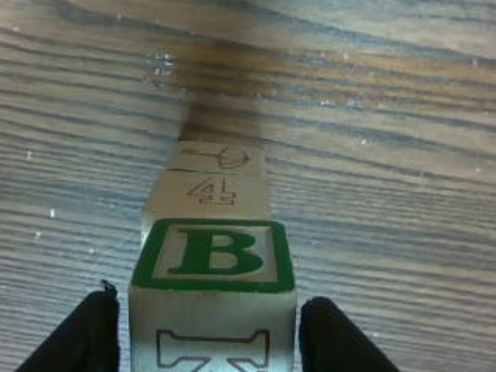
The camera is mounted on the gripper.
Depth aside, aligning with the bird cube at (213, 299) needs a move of 0.2 cm left and 0.8 cm up.
